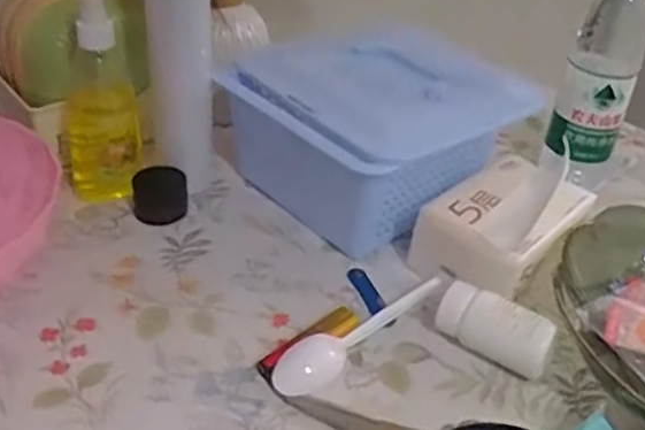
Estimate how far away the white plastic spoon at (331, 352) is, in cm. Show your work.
Opposite edges: (273, 388), (442, 276)
Real size parallel to the image plane ≈ 14.3 cm
Apparent size = sqrt((442 - 273)^2 + (388 - 276)^2) = 203 px
Focal length ≈ 720 px
Depth = focal length * real size / apparent size = 720 * 14.3 / 203 = 50.7 cm
